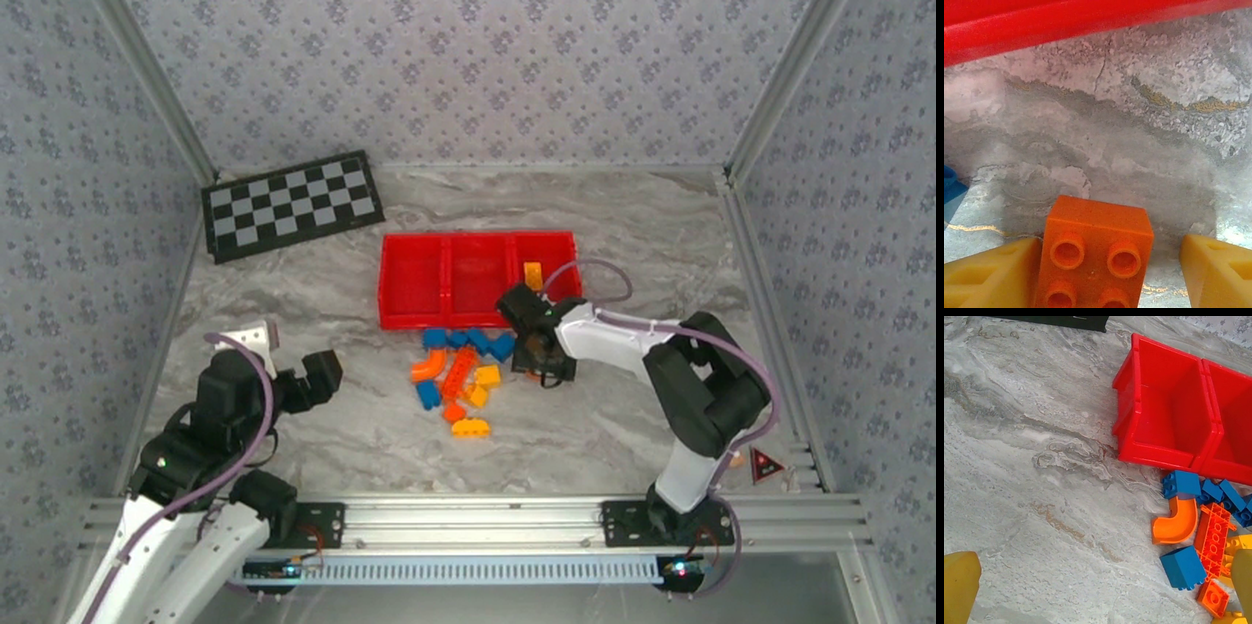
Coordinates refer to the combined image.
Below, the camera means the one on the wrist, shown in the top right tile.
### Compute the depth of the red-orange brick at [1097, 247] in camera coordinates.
About 72 mm

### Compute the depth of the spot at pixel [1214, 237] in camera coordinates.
About 91 mm

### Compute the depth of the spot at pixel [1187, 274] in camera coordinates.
About 88 mm

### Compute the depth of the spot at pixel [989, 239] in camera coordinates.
About 95 mm

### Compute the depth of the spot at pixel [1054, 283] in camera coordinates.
About 73 mm

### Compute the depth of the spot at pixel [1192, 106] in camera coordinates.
About 83 mm

